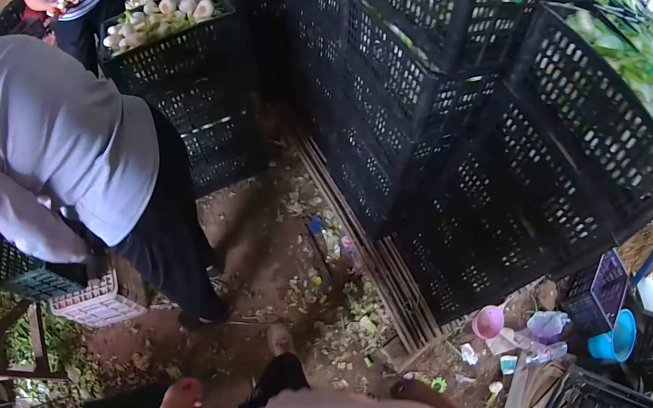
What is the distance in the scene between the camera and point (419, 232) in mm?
1344

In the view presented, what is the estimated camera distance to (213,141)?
53.89 inches

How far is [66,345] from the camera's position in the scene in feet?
4.011

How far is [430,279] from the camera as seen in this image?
1.342m

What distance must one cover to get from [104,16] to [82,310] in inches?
53.12

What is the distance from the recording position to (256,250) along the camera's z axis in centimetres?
158.1

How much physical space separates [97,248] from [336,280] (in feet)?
3.420

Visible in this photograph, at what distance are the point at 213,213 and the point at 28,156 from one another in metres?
1.272

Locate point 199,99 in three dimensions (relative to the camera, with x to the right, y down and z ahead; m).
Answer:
(-0.470, -0.404, 1.164)

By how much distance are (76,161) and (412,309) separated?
1.313m

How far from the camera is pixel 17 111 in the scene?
12.95 inches

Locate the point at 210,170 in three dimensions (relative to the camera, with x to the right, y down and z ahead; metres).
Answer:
(-0.544, -0.163, 1.503)

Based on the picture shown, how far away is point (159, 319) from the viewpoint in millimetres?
1336

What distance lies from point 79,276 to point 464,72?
1292 millimetres

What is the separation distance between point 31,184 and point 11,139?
10.0 centimetres

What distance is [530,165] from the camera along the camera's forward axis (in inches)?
27.10

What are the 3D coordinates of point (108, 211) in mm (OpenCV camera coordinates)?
(-395, 11, 517)

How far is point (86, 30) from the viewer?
50.21 inches
